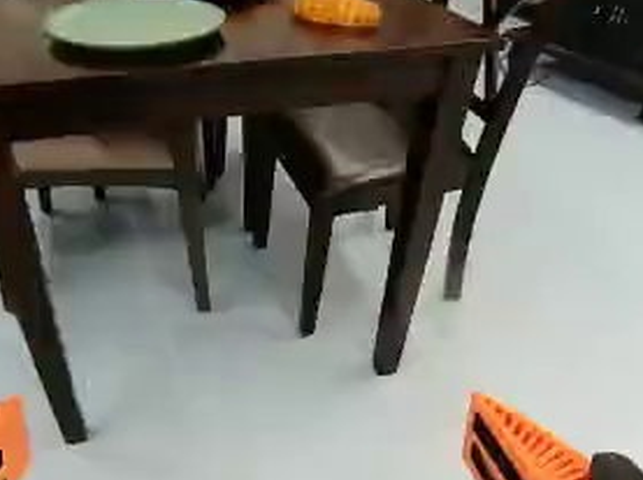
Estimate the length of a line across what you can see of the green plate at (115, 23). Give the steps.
Physical size: about 24.2 cm
Edge pixels: (45, 23), (221, 23)
Size in pixels = 221 - 45 = 176 px
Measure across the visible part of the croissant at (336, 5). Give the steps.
Physical size: about 11.8 cm
Edge pixels: (295, 5), (377, 5)
Size in pixels = 377 - 295 = 82 px
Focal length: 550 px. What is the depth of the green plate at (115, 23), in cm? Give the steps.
Distance from the camera = focal length * physical size / size in pixels = 550 * 24.2 / 176 = 75.6 cm
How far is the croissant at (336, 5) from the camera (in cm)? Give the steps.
Distance from the camera = focal length * physical size / size in pixels = 550 * 11.8 / 82 = 79.1 cm
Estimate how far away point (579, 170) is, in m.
1.918
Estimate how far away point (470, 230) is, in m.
1.276
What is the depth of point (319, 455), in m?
1.051
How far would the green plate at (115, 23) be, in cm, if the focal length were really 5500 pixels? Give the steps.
Distance from the camera = focal length * physical size / size in pixels = 5500 * 24.2 / 176 = 756.2 cm
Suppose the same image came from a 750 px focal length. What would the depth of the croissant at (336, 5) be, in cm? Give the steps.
Distance from the camera = focal length * physical size / size in pixels = 750 * 11.8 / 82 = 107.9 cm
